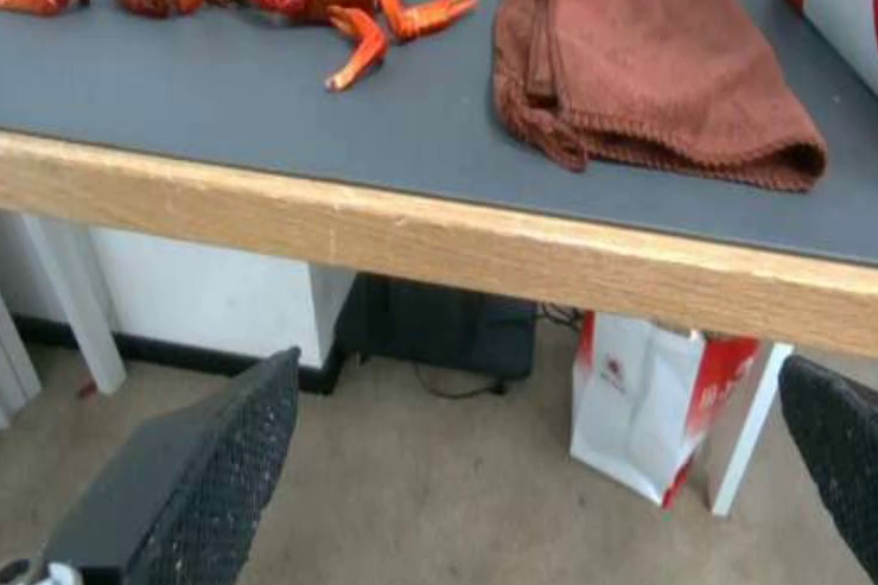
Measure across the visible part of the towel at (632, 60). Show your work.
Physical size ≈ 14.4 cm
Edges: (494, 48), (783, 75)
Size in the image = sqrt((783 - 494)^2 + (75 - 48)^2) = 290 px
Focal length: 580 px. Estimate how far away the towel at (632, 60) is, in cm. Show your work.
Depth = focal length * physical size / size in the image = 580 * 14.4 / 290 = 28.8 cm
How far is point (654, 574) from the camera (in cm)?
97.0
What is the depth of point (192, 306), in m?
1.127
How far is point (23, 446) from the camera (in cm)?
108.4
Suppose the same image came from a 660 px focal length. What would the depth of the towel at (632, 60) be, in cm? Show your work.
Depth = focal length * physical size / size in the image = 660 * 14.4 / 290 = 32.8 cm
